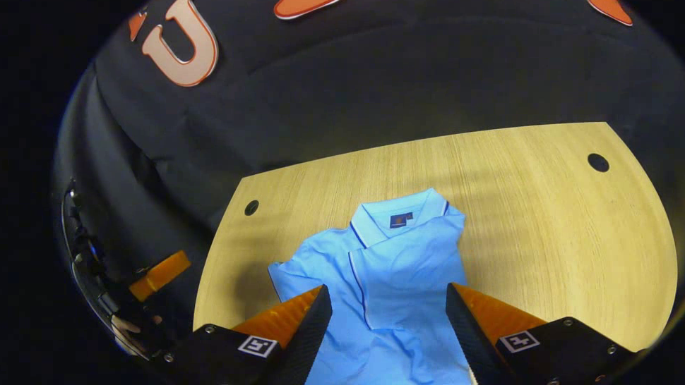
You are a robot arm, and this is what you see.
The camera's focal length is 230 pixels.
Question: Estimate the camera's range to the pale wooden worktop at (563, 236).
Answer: The pale wooden worktop at (563, 236) sits about 0.208 m away.

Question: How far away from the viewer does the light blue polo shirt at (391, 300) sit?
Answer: I'd estimate 0.284 m.

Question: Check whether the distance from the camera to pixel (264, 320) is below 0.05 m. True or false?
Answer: false

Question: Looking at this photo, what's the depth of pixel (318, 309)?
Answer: It's 0.120 m away.

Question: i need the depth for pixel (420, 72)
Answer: Looks like 0.318 m.

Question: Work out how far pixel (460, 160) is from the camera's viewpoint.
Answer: Somewhere near 0.400 m.

